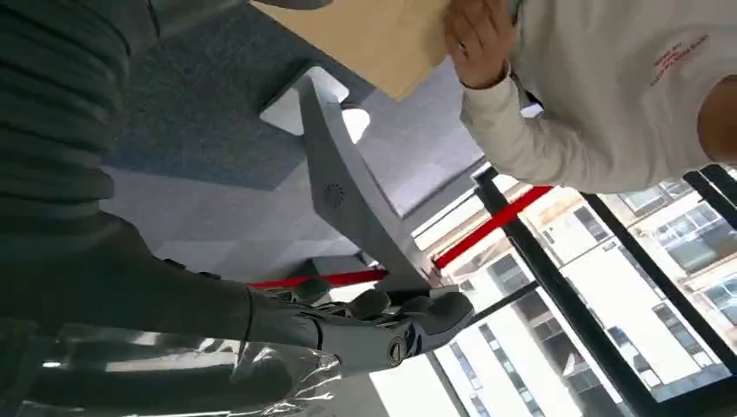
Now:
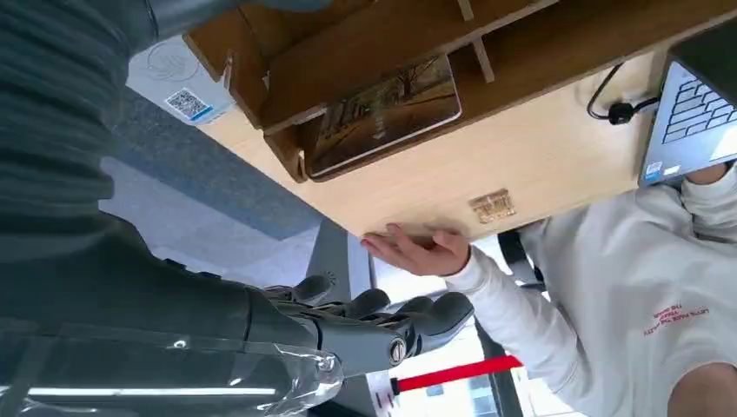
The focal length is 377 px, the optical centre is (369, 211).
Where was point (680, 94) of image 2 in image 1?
out of view
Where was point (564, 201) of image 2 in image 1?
out of view
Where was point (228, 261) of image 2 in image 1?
[234, 231]
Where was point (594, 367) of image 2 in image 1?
[614, 138]
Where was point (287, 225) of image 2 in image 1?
[273, 170]
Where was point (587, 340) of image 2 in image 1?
[601, 117]
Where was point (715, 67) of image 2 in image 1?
out of view
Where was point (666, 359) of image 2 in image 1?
[679, 98]
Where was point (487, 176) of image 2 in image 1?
out of view
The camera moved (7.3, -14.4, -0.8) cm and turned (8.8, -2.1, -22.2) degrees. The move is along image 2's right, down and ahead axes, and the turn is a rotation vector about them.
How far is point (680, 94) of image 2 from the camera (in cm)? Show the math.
Match in image 1: out of view, so can't triangulate
Estimated depth ~ 35.2 cm
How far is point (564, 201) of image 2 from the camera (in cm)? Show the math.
Match in image 1: out of view, so can't triangulate
Estimated depth ~ 56.2 cm
